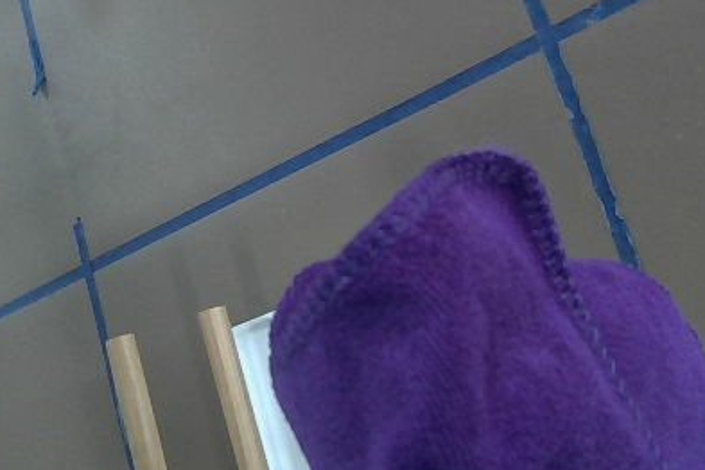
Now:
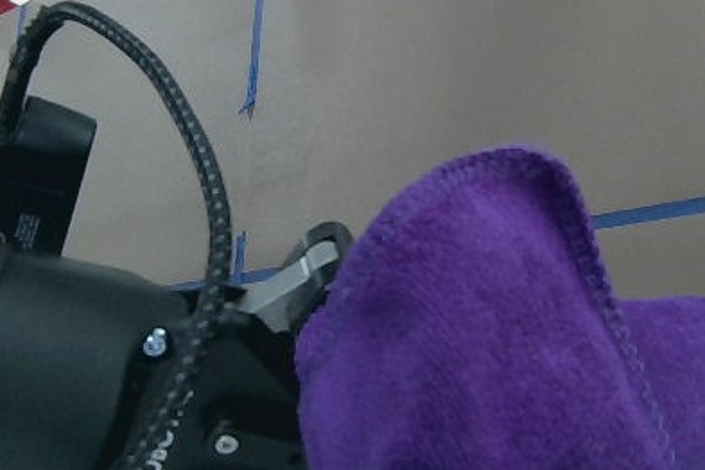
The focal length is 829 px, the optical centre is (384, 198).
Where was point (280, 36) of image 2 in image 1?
[49, 0]
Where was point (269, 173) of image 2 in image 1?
[84, 149]
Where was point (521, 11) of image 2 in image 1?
out of view
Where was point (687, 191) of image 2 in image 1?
[487, 49]
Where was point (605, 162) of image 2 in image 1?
[402, 42]
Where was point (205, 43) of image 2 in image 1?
out of view
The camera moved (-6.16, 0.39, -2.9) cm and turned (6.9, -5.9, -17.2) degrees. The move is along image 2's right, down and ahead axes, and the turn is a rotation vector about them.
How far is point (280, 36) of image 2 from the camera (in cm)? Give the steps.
In image 1: (49, 0)
Lens distortion: small
Corrected for the turn = (49, 0) rotated by (-6.9, 5.9, 17.2) degrees = (205, 34)
Disparity in x = 205 − 280 = -75 px
Pixels from centre = 205 − 384 = -179 px
Depth = (focal length × move right − pixels from centre × move ahead) / disparity = (829 × (-6.16) − (-179) × (-2.9)) / (-75) = (-5106.64 − 519.1) / (-75) = -5625.74 / (-75) = 75.0 cm
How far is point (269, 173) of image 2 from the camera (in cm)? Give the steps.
In image 1: (84, 149)
Lens distortion: small
Corrected for the turn = (84, 149) rotated by (-6.9, 5.9, 17.2) degrees = (190, 176)
Disparity in x = 190 − 269 = -79 px
Pixels from centre = 190 − 384 = -194 px
Depth = (focal length × move right − pixels from centre × move ahead) / disparity = (829 × (-6.16) − (-194) × (-2.9)) / (-79) = (-5106.64 − 562.6) / (-79) = -5669.24 / (-79) = 71.8 cm
